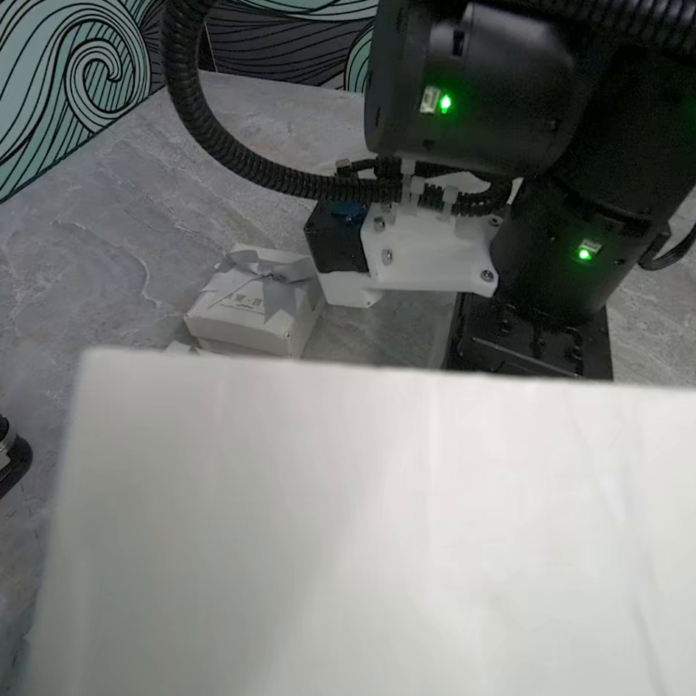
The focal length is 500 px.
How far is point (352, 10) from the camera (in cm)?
58.7
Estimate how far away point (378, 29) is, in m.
0.152
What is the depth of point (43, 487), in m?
0.285
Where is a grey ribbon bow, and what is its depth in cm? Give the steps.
Pixel: (286, 278)
Endpoints: (265, 319), (272, 262)
Span in pixels = √((272 − 265)² + (319 − 262)²) = 57 px
Real span ≈ 4.0 cm
Distance from the camera = focal length × real span / span in pixels = 500 × 4.0 / 57 = 35.1 cm
